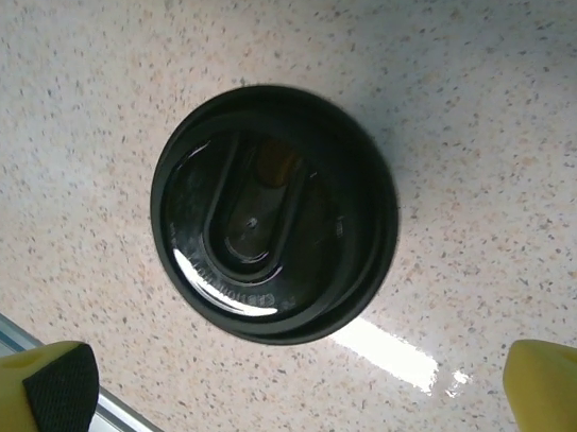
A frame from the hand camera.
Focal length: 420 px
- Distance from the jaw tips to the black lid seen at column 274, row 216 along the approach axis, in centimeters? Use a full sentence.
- The axial distance from the jaws to the black lid seen at column 274, row 216 is 4.5 centimeters.
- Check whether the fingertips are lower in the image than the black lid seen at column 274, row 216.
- Yes.
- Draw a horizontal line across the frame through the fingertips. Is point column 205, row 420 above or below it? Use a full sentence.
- Point column 205, row 420 appears below the fingertips in the frame.
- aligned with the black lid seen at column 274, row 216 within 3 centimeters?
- yes
